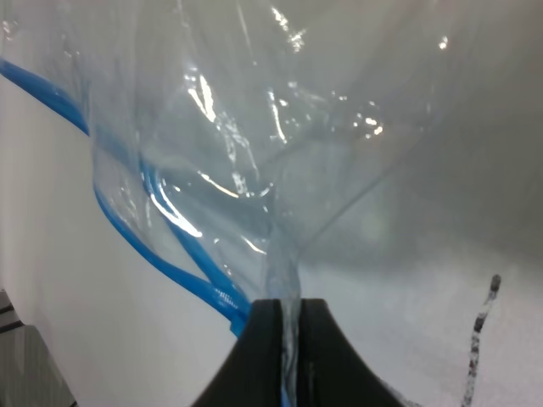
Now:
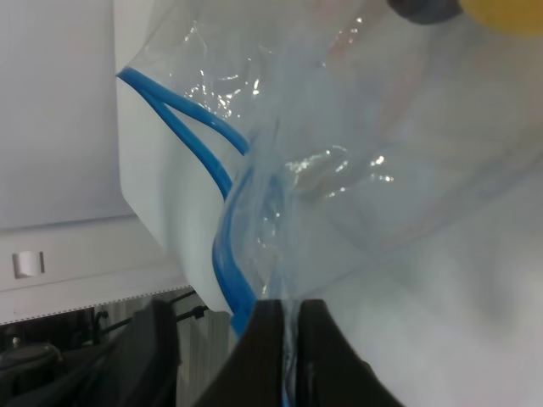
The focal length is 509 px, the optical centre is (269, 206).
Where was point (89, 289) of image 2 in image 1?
out of view
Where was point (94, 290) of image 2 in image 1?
out of view
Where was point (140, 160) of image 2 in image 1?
out of view
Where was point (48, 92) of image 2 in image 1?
out of view
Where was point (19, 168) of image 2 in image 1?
out of view
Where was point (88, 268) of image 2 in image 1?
out of view
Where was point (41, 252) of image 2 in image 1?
out of view
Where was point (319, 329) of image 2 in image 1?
on the gripper
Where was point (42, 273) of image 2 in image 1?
out of view
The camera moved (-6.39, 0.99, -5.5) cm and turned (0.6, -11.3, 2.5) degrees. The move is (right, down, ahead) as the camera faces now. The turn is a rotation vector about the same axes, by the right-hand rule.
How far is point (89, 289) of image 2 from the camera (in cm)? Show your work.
Match in image 1: out of view, so can't triangulate
Depth by eye ≈ 150.4 cm
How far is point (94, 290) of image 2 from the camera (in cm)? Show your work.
Match in image 1: out of view, so can't triangulate
Depth by eye ≈ 150.7 cm
